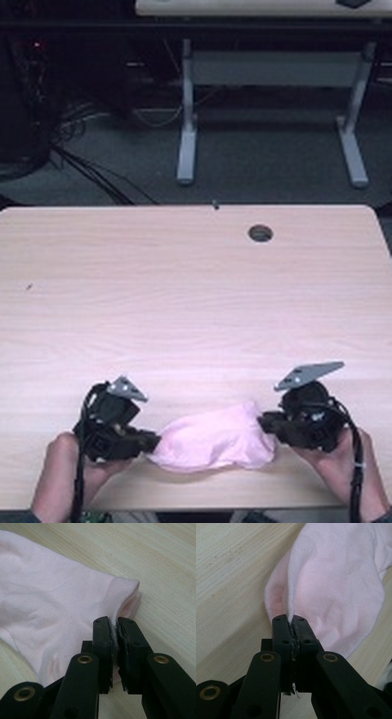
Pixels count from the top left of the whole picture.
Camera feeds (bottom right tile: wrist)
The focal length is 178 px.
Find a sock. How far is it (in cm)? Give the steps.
Location: (336, 575)
Edge pixels: (293, 544), (384, 593)
Span in the image = sqrt((384 - 293)**2 + (593 - 544)**2) = 103 px
Real span ~ 6.8 cm
Distance from the camera = focal length * real span / span in the image = 178 * 6.8 / 103 = 11.8 cm
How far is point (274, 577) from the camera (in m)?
0.120
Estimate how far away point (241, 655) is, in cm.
11.8
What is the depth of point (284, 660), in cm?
7.8
